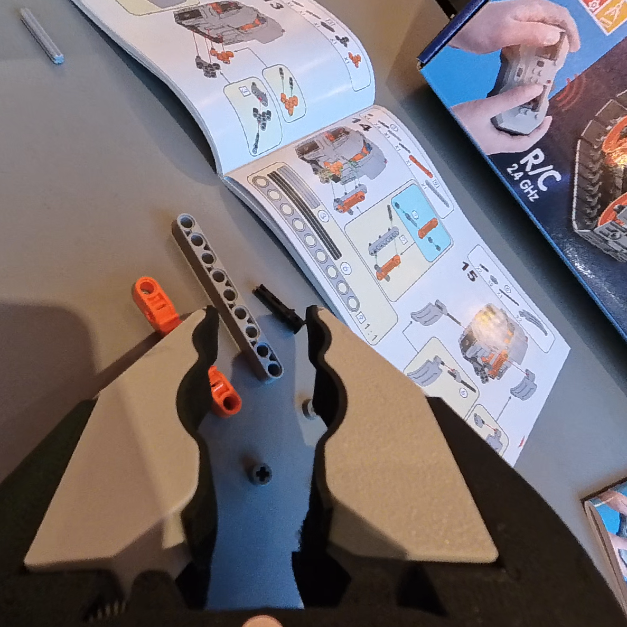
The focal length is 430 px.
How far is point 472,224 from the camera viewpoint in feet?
0.883

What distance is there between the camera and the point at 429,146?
279 millimetres

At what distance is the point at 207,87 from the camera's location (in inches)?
7.10

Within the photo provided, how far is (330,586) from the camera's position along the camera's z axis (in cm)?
13.9

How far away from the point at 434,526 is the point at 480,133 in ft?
0.799

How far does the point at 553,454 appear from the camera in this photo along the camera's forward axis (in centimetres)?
22.4

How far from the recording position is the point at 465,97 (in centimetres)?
25.6

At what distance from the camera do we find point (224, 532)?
12.9 cm

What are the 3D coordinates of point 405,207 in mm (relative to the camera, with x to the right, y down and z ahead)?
(45, -53, 232)

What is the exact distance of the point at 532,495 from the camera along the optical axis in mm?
74

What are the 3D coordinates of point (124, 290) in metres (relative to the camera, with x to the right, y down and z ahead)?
(-0.067, -0.008, 0.144)

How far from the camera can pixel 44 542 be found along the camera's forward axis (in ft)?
0.192

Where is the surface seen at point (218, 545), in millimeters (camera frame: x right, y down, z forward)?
(-31, 73, 126)
